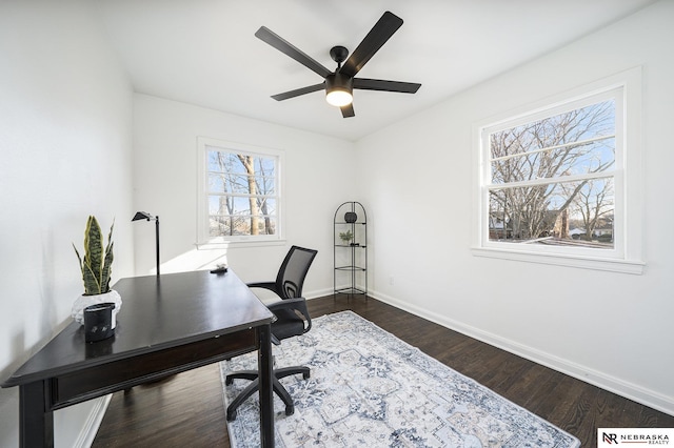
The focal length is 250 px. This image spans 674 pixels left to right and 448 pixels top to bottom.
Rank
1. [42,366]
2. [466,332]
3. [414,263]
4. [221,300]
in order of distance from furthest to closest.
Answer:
[414,263] → [466,332] → [221,300] → [42,366]

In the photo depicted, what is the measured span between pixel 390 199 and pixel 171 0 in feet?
9.99

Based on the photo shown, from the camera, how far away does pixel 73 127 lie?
132cm

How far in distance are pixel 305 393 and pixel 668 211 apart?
2.73 m

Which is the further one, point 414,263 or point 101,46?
point 414,263

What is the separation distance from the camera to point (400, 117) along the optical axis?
11.3ft

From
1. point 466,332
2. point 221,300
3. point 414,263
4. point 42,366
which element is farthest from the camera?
point 414,263

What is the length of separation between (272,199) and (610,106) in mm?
3635

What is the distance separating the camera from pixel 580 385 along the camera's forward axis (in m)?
1.89

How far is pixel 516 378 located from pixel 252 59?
11.4 ft

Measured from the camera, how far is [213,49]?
2080 mm

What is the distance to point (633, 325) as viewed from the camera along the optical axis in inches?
69.3

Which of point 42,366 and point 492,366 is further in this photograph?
point 492,366

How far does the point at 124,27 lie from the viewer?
6.01ft

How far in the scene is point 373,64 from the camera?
2.27m

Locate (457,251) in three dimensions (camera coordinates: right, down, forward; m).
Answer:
(1.38, 0.32, 2.85)

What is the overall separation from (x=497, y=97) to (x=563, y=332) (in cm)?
223

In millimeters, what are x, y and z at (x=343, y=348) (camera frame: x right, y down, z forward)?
(66, 1211, 2414)

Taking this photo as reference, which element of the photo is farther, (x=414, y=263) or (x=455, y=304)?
(x=414, y=263)

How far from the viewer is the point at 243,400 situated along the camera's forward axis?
160 cm

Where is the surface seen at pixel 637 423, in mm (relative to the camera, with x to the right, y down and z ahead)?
(1850, 1228, 1531)

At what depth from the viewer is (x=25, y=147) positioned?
937 millimetres

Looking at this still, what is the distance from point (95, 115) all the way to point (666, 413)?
417 cm
